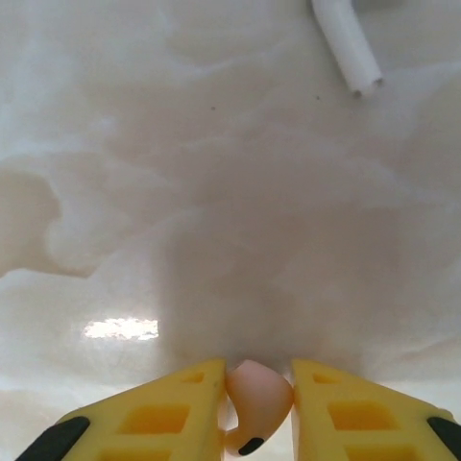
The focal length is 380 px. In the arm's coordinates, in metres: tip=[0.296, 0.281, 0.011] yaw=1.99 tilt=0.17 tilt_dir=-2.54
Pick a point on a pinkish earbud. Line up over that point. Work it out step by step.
Pinkish earbud: pixel (259, 389)
Going straight down, the gripper lands at: (260, 377)
Gap right in the image ≈ 0.000 m
Gap up in the image ≈ 0.001 m
Image right, in the arm's axes = (cos(yaw), sin(yaw)) = (cos(1.99), sin(1.99)) = (-0.407, 0.913)
Image up, in the arm's axes = (-sin(yaw), cos(yaw)) = (-0.913, -0.407)
Move = gap right × image right + gap up × image up = 0.000 × (-0.407, 0.913) + 0.001 × (-0.913, -0.407) = (-0.001, 0.000) m
Goal = tip + move = (0.296, 0.281) + (-0.001, 0.000) = (0.295, 0.281) m
Distance to move = √((-0.001)² + 0.000²) = 0.001 m
Lined up before the move (within 0.02 m)? 0.001 < 0.02, so yes
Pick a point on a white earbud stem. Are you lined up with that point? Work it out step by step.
White earbud stem: pixel (346, 43)
Going straight down, the gripper lands at: (260, 377)
Gap right in the image ≈ 0.016 m
Gap up in the image ≈ 0.075 m
Image right, in the arm's axes = (cos(yaw), sin(yaw)) = (cos(1.99), sin(1.99)) = (-0.407, 0.913)
Image up, in the arm's axes = (-sin(yaw), cos(yaw)) = (-0.913, -0.407)
Move = gap right × image right + gap up × image up = 0.016 × (-0.407, 0.913) + 0.075 × (-0.913, -0.407) = (-0.075, -0.016) m
Goal = tip + move = (0.296, 0.281) + (-0.075, -0.016) = (0.221, 0.265) m
Distance to move = √((-0.075)² + (-0.016)²) = 0.077 m
Lined up (within 0.02 m)? 0.077 ≥ 0.02, so no
